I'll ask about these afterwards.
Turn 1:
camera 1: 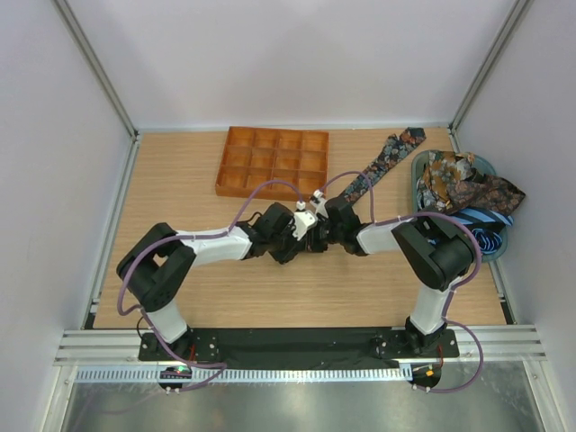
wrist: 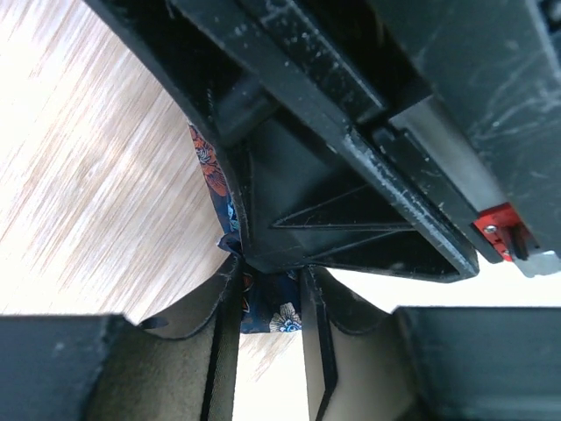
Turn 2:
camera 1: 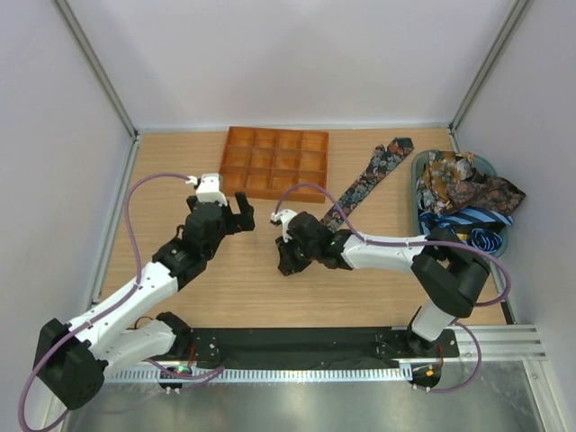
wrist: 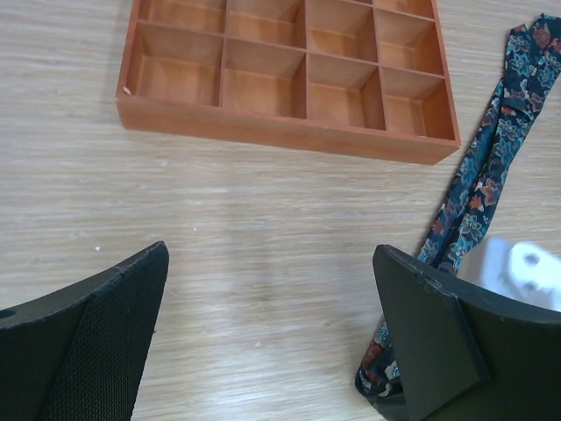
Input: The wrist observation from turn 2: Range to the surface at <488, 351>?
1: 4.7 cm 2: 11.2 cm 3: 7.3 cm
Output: 3
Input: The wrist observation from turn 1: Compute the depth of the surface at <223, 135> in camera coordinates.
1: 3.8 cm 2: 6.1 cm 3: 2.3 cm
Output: 2
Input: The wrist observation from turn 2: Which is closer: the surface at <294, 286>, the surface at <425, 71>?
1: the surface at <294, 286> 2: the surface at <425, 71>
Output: 1
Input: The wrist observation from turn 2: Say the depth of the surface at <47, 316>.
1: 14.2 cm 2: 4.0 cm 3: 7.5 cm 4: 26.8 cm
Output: 3
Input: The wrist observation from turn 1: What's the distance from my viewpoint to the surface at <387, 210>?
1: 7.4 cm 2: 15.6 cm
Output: 1
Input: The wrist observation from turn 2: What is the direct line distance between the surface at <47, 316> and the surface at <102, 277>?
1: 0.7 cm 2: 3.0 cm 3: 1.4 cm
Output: 2
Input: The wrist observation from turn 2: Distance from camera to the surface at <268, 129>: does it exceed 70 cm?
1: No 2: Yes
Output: 1
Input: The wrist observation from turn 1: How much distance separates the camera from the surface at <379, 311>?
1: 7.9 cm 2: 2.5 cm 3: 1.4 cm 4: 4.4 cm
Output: 1
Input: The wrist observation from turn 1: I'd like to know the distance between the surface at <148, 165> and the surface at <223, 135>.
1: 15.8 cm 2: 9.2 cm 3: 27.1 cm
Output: 2
